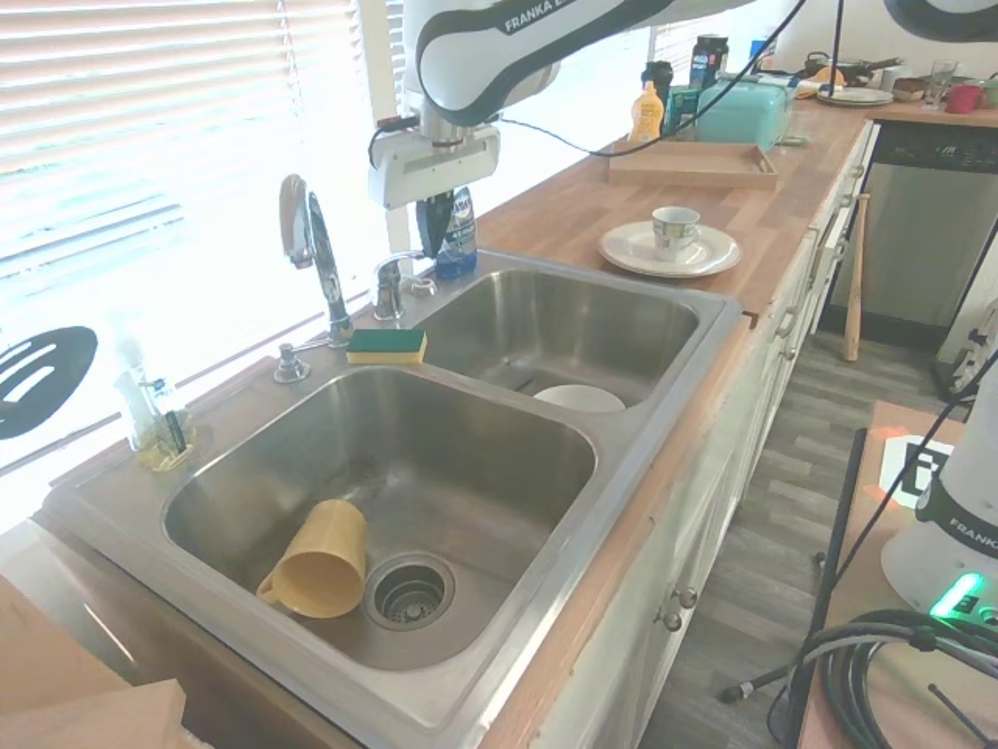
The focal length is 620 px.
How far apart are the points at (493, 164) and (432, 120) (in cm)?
14.7
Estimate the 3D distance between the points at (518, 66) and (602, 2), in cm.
8.6
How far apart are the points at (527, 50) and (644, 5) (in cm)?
10.2
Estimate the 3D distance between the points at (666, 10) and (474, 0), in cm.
22.1
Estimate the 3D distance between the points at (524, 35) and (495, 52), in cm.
3.0
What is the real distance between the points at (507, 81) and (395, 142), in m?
0.182
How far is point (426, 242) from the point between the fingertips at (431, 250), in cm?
1.9
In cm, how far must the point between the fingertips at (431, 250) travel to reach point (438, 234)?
3.1
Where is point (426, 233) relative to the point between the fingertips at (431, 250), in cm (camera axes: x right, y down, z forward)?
-0.3, -1.7, -3.0
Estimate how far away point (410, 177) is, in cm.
72.9
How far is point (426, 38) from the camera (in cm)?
56.5
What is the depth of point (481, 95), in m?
0.567
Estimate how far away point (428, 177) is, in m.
0.750
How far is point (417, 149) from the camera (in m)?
0.714
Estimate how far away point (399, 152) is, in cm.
69.7
